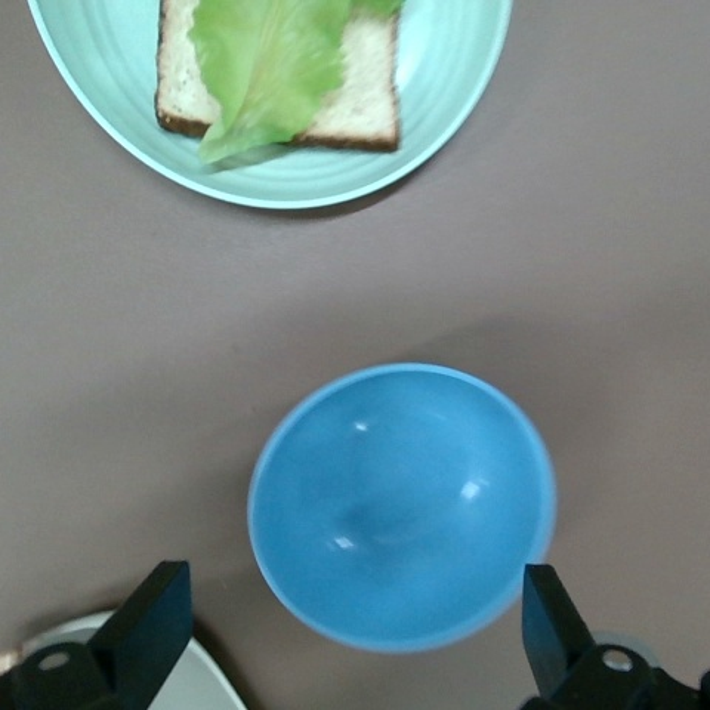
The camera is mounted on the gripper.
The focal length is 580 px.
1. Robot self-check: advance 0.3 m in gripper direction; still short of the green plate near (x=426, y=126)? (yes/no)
No.
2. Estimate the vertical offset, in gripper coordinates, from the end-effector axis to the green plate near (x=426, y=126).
Up: 0.160 m.
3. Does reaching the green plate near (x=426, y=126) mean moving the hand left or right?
Right.
